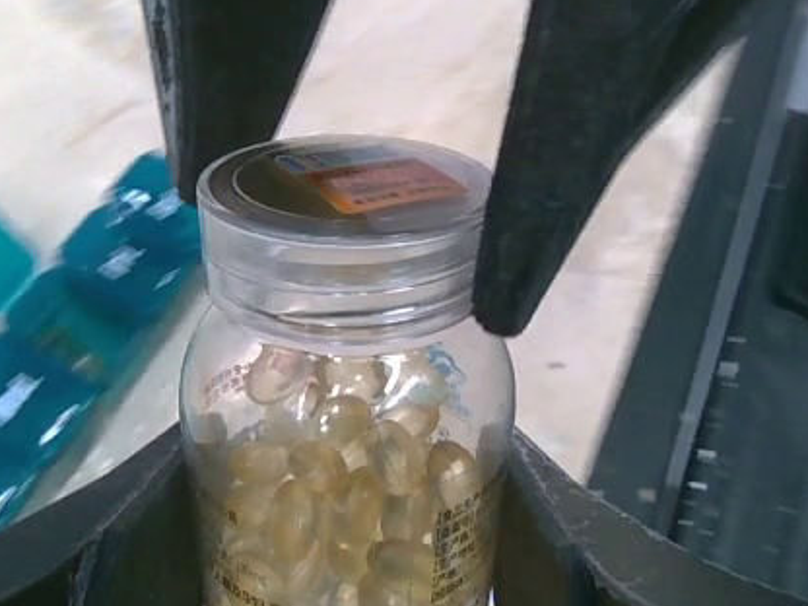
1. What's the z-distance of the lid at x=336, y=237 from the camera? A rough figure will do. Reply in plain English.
85 mm or so.
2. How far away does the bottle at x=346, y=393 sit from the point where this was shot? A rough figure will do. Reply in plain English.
95 mm.
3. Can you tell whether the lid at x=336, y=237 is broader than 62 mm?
no
